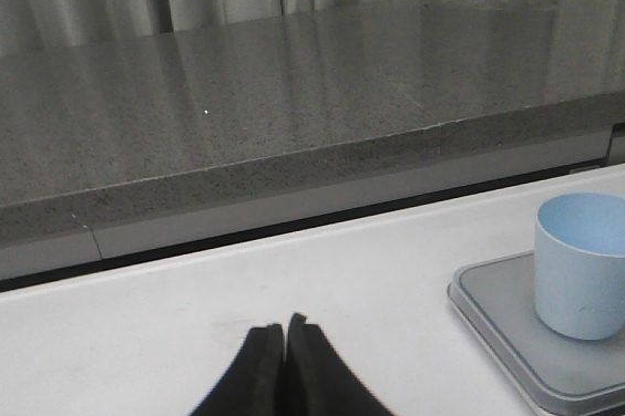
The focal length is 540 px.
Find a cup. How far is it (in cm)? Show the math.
Pixel: (586, 229)
Edges: (585, 193), (585, 339)
Size in the image = 339 - 193 = 146 px
Physical size ≈ 10.0 cm
Distance = focal length · physical size / size in the image = 540 · 10.0 / 146 = 37.0 cm
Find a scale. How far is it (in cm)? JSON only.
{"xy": [579, 384], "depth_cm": 34.9}
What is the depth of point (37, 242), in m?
0.548
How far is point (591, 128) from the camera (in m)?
0.610
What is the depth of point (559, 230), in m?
0.387
